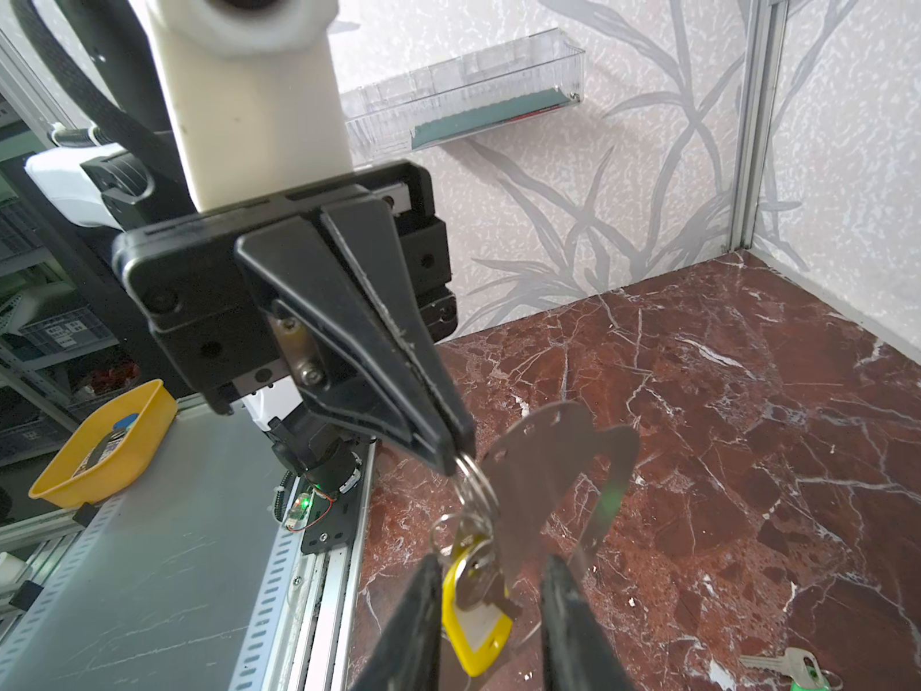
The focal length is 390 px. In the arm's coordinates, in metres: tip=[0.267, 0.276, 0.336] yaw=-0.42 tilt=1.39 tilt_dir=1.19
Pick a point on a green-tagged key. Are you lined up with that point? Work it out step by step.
Green-tagged key: at (798, 663)
Where the gripper would land if lowered straight down: below the image
Gap right in the image ≈ 0.176 m
Gap up in the image ≈ 0.055 m
Image right, in the arm's axes = (cos(yaw), sin(yaw)) = (cos(-0.42), sin(-0.42)) = (0.913, -0.408)
Image up, in the arm's axes = (-sin(yaw), cos(yaw)) = (0.408, 0.913)
Move = gap right × image right + gap up × image up = 0.176 × (0.913, -0.408) + 0.055 × (0.408, 0.913) = (0.183, -0.022) m
New position = tip + move = (0.267, 0.276) + (0.183, -0.022) = (0.450, 0.254) m
Length of the move = √(0.183² + (-0.022)²) = 0.184 m
Lined up (within 0.02 m)? 0.184 ≥ 0.02, so no
